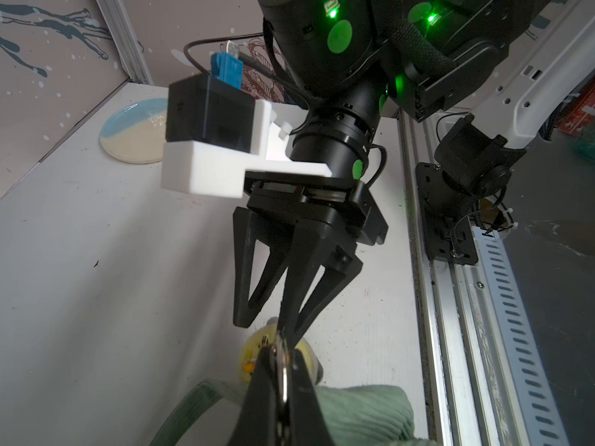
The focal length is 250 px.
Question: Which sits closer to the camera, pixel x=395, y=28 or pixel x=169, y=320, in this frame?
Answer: pixel x=395, y=28

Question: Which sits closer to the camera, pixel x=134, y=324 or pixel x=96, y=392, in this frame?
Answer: pixel x=96, y=392

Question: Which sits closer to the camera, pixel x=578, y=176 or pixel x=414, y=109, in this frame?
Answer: pixel x=414, y=109

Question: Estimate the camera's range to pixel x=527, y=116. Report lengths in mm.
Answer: 290

